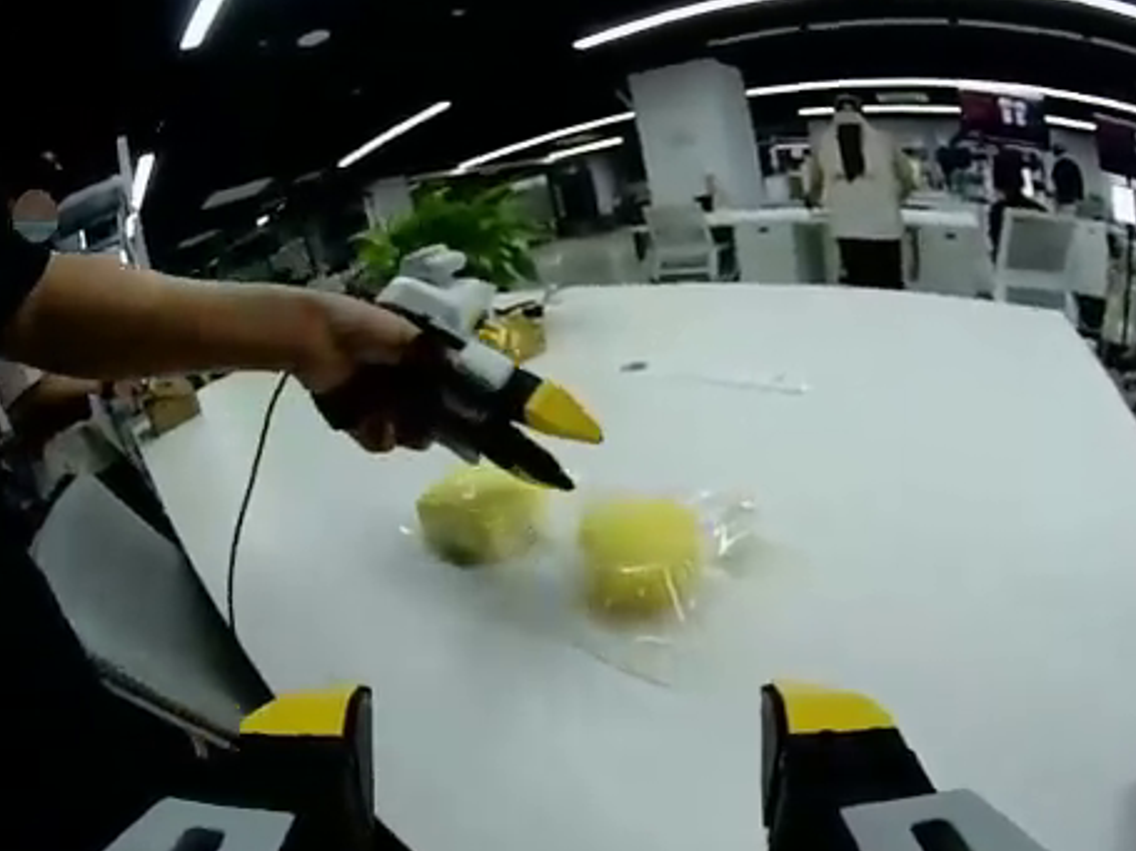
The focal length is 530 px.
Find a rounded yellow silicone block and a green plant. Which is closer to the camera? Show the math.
Rounded yellow silicone block: at (640, 542), depth ≈ 32.4 cm
Green plant: at (485, 225), depth ≈ 91.2 cm
Comparison: 32.4 < 91.2
Answer: rounded yellow silicone block
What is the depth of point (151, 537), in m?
0.479
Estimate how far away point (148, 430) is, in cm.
125.5
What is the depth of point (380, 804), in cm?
22.2
